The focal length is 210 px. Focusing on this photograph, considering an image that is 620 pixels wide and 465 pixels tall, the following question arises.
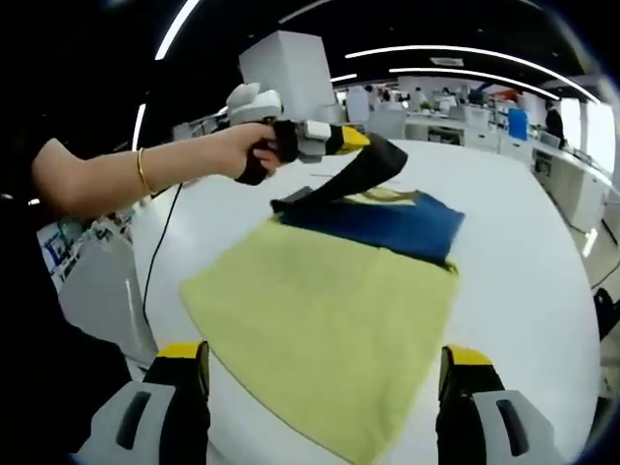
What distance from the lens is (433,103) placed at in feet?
13.99

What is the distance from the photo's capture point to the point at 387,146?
272mm

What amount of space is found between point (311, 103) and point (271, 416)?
3.40m

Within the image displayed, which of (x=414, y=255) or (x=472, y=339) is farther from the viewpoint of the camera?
(x=414, y=255)

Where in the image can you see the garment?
(328, 302)

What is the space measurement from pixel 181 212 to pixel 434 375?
2.832 ft

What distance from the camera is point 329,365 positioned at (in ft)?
0.52

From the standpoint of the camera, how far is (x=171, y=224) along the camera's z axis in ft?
2.04

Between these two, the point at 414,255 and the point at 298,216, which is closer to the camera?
the point at 414,255

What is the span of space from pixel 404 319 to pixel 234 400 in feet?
0.61

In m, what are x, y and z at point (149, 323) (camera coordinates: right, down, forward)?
(-0.270, 0.143, 0.245)

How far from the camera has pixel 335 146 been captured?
0.25 metres

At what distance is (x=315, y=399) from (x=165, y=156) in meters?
0.27

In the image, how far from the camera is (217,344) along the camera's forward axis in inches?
7.87

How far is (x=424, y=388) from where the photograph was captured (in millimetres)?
115

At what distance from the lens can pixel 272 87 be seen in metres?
2.57

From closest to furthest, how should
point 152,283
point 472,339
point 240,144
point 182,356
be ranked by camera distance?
point 182,356
point 472,339
point 240,144
point 152,283

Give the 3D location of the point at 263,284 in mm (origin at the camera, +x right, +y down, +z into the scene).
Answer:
(-63, 69, 270)
